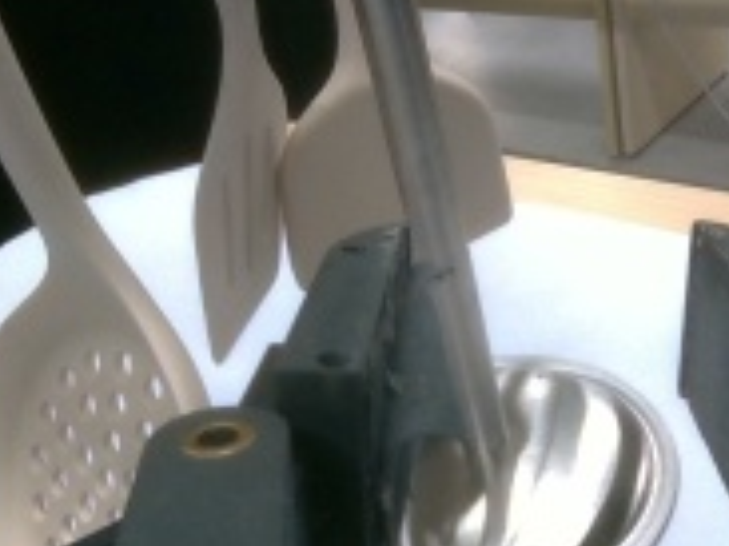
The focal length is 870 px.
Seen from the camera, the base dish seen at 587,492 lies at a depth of 33.0 cm.
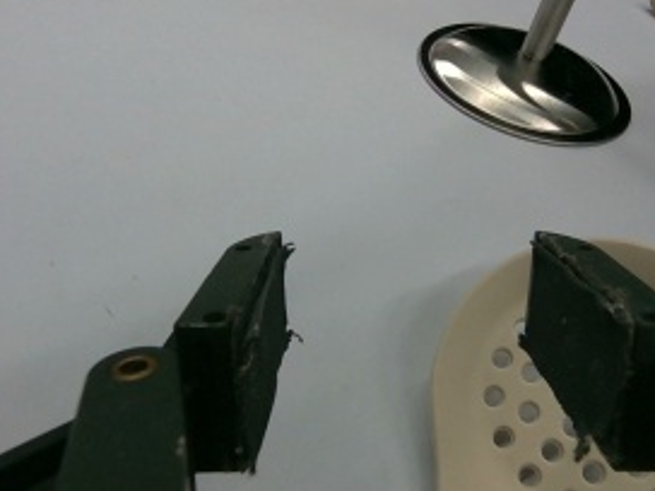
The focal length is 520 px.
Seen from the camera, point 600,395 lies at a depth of 7.5 cm.
